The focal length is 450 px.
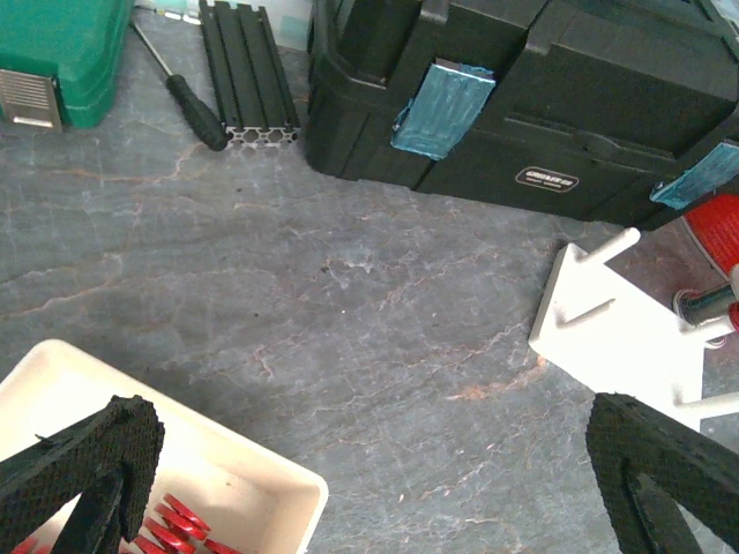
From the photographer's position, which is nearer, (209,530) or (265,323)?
(209,530)

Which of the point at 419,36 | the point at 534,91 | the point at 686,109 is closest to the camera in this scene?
the point at 419,36

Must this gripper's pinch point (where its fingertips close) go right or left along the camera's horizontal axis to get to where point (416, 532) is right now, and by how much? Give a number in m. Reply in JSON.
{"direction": "right", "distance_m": 0.024}

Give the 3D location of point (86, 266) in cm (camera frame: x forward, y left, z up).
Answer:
(29.0, 18.9, 1.1)

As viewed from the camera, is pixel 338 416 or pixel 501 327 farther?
pixel 501 327

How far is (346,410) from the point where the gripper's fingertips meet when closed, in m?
0.215

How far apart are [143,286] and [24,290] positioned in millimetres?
66

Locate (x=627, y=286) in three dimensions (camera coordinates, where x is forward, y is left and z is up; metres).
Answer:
(0.431, -0.242, -0.004)

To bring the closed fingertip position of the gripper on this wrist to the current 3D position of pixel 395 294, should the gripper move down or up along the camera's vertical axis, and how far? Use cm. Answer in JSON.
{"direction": "up", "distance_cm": 2.4}

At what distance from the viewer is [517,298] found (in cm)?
39.8

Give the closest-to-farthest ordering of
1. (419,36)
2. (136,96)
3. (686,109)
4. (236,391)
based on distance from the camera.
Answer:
(419,36) < (236,391) < (686,109) < (136,96)

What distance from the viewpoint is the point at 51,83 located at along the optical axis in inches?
11.37

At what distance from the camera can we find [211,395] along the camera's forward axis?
27.9 cm

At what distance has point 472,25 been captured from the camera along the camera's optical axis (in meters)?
0.264

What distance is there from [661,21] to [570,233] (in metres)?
0.202

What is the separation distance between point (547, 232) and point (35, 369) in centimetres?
42.0

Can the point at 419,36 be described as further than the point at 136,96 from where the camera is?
No

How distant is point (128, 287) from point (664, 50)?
0.391 m

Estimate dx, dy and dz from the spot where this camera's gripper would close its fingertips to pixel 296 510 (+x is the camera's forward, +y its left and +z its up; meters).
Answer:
(0.126, 0.041, -0.080)

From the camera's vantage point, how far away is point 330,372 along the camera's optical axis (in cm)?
31.1

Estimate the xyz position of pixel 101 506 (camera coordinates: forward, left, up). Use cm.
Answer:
(8.3, 5.2, -4.2)

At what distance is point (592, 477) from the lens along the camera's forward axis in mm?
339

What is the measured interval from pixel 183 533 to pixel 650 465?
23.5 centimetres

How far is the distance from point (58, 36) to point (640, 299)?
51.8cm

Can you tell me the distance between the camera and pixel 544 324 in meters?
0.371

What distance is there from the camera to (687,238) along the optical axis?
529mm

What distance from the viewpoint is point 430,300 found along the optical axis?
366 mm
